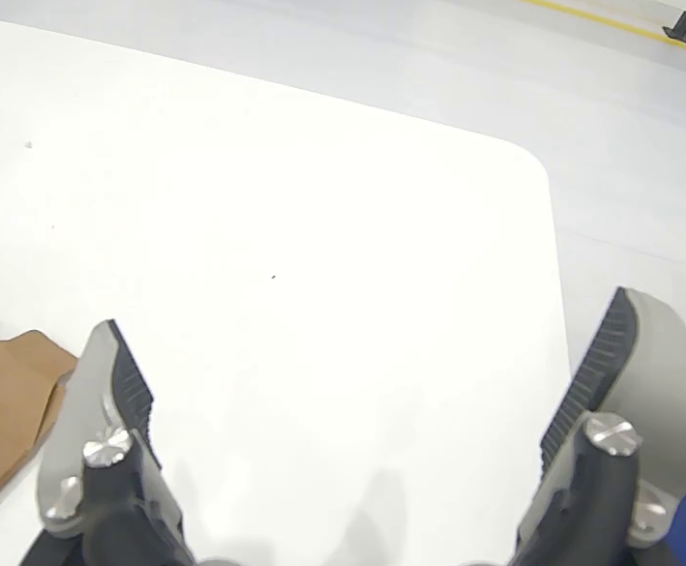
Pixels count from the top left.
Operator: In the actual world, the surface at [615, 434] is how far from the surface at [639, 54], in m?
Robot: 2.964 m.
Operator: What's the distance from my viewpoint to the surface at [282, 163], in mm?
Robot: 433 mm.
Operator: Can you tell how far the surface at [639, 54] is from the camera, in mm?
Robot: 2349 mm.
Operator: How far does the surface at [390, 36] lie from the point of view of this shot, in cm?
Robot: 209.3 cm.
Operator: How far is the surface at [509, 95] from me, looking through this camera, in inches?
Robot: 76.1 in.
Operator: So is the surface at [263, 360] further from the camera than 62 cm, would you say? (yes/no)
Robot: No.
